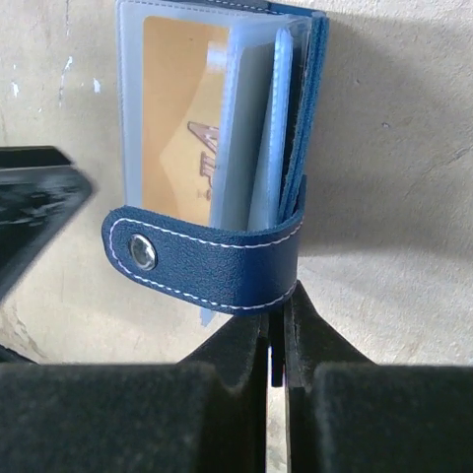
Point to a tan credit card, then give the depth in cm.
column 176, row 128, 16.6 cm
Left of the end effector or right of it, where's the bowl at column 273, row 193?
I don't see the bowl anywhere in the frame.
